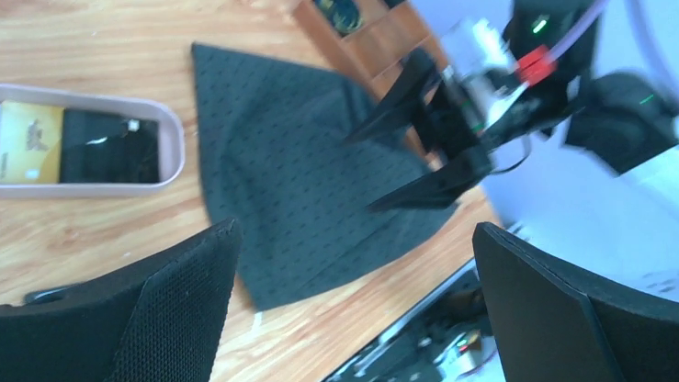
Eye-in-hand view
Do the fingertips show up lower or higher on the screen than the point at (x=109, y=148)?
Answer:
lower
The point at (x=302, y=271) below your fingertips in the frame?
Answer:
yes
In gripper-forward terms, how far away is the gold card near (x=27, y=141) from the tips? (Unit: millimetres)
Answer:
184 millimetres
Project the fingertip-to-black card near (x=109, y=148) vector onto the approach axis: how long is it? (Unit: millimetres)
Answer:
207 millimetres
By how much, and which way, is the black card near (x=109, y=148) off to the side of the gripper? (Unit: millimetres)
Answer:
left by 271 millimetres
